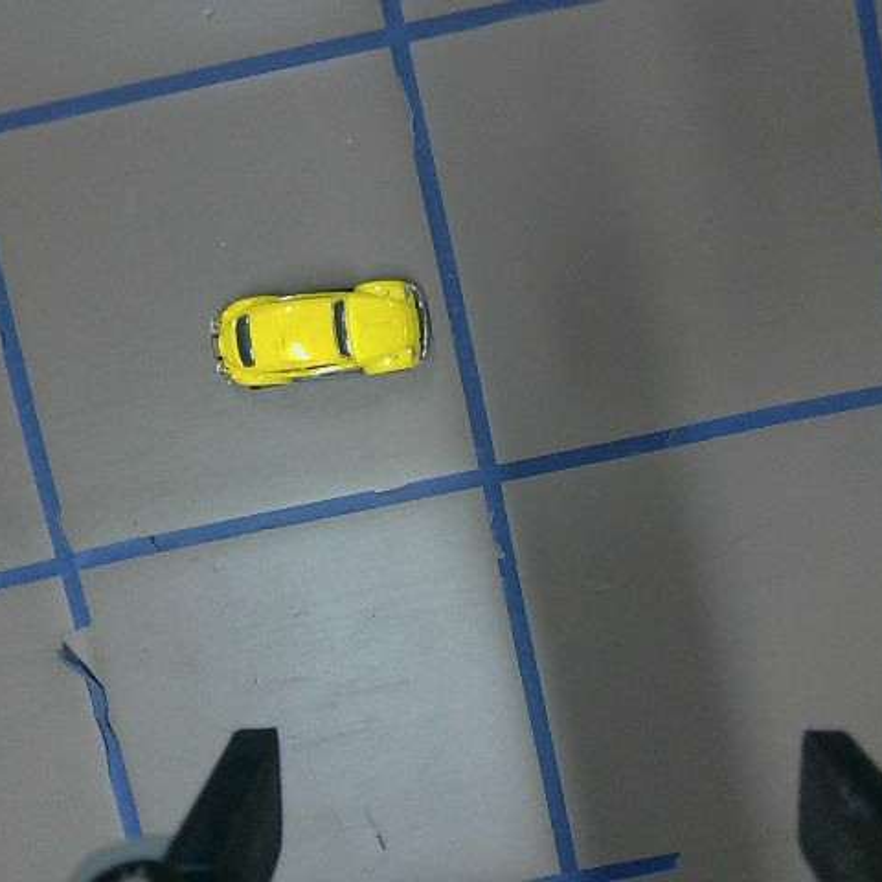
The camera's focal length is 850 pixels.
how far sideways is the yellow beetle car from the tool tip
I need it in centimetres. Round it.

For the yellow beetle car: 6 centimetres left.

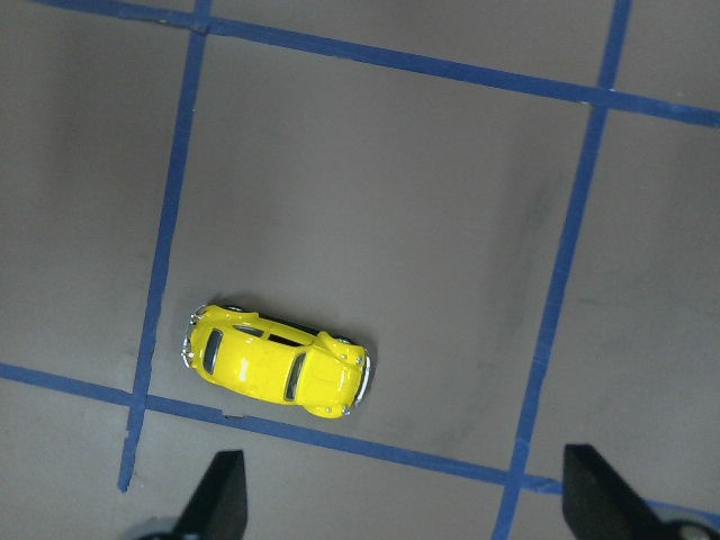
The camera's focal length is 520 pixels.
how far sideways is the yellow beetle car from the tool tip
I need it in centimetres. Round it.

For the yellow beetle car: 7 centimetres left.

